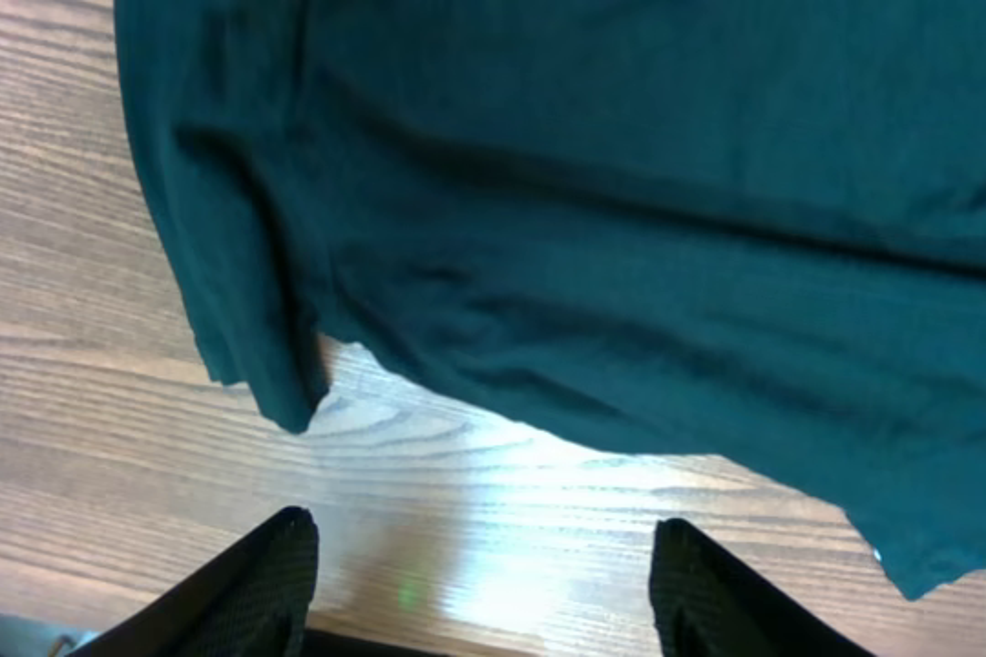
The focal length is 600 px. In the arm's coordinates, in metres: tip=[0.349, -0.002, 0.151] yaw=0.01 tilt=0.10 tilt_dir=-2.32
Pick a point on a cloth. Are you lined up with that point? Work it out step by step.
Cloth: at (674, 219)
Where the gripper would land: (514, 212)
Error right in the picture: about 0.061 m
Error up in the picture: about -0.002 m
Picture right, in the arm's axes = (cos(yaw), sin(yaw)) = (cos(0.01), sin(0.01)) = (1.000, 0.010)
Picture up, in the arm's axes = (-sin(yaw), cos(yaw)) = (-0.010, 1.000)
Move = error right * picture right + error up * picture up = 0.061 * (1.000, 0.010) + (-0.002) * (-0.010, 1.000) = (0.061, -0.001) m
Goal = tip + move = (0.349, -0.002) + (0.061, -0.001) = (0.410, -0.003) m
Length of the move = sqrt(0.061^2 + (-0.001)^2) = 0.061 m
Lined up (within 0.02 m)? 0.061 >= 0.02, so no
